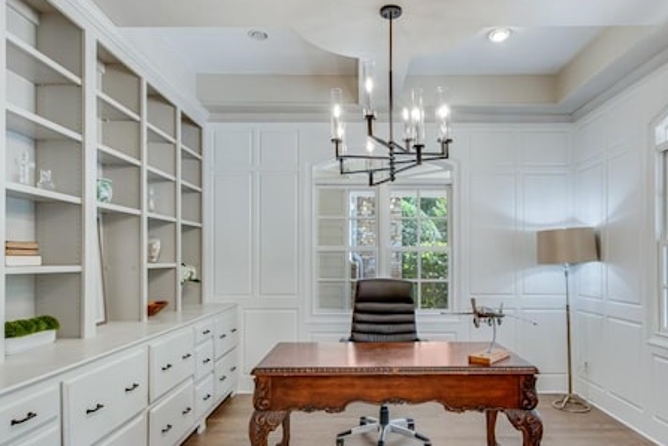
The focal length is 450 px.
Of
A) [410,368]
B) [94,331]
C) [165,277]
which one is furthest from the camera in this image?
[165,277]

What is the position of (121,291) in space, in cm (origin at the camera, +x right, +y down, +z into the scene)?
(-140, 46, 315)

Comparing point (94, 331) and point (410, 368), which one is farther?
point (94, 331)

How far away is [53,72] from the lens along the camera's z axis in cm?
250

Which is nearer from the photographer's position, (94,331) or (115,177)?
(94,331)

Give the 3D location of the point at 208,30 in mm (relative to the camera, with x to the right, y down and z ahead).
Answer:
(-908, -1408, 3551)

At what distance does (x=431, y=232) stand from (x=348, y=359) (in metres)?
2.37

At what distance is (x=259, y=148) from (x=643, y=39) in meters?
3.27

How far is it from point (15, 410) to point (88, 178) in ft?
4.46

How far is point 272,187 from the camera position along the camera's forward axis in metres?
4.55

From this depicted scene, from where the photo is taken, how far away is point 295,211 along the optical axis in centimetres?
451

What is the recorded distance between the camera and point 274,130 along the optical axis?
4.60 m

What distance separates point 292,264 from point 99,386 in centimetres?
249

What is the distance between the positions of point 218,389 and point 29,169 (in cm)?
214

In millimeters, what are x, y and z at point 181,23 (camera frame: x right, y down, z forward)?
(-895, -1183, 2892)

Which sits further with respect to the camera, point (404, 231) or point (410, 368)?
point (404, 231)

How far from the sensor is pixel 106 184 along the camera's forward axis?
2989 millimetres

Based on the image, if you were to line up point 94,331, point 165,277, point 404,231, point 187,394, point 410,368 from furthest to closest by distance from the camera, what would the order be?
1. point 404,231
2. point 165,277
3. point 187,394
4. point 94,331
5. point 410,368

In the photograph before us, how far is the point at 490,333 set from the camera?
4.22 meters

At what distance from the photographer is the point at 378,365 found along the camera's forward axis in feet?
7.38

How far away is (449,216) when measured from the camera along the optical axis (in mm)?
4482

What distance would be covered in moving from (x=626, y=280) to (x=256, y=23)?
324 cm

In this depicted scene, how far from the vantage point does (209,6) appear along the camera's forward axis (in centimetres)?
271
